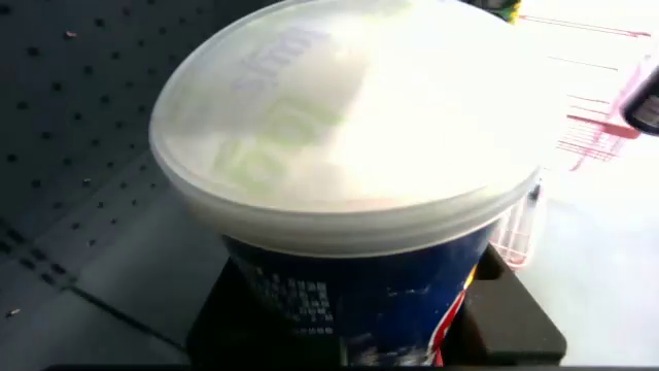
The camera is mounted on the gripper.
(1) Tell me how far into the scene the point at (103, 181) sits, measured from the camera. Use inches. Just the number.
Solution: 11.6
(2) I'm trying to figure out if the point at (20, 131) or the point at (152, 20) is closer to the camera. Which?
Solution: point at (20, 131)
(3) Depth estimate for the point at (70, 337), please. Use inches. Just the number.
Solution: 10.0
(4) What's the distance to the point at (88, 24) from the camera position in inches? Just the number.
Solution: 9.7
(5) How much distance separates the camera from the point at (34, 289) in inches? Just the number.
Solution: 10.4
